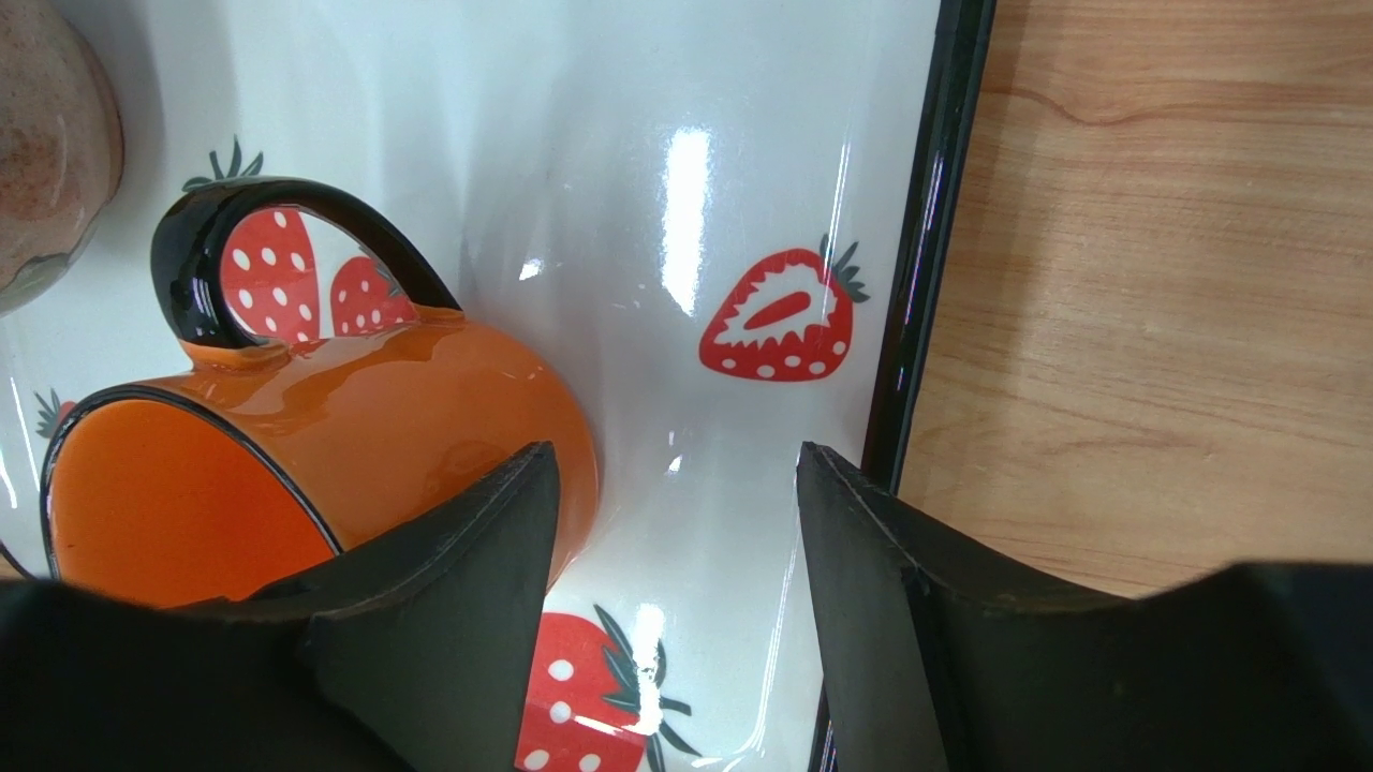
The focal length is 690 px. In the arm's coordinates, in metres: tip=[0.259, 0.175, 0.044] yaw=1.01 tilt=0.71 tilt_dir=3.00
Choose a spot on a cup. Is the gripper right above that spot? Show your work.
Cup: pixel (350, 409)
Spot straight below the gripper: (712, 425)
Offset right in the image ~ -0.041 m
Offset up in the image ~ 0.022 m
Image right, in the arm's axes = (cos(yaw), sin(yaw)) = (cos(1.01), sin(1.01)) = (0.532, 0.847)
Image up, in the arm's axes = (-sin(yaw), cos(yaw)) = (-0.847, 0.532)
Move = offset right * image right + offset up * image up = -0.041 * (0.532, 0.847) + 0.022 * (-0.847, 0.532) = (-0.040, -0.023) m
New position = tip + move = (0.259, 0.175) + (-0.040, -0.023) = (0.219, 0.152) m
Distance to move = sqrt((-0.040)**2 + (-0.023)**2) = 0.046 m
Lined up (within 0.02 m)? 0.046 >= 0.02, so no
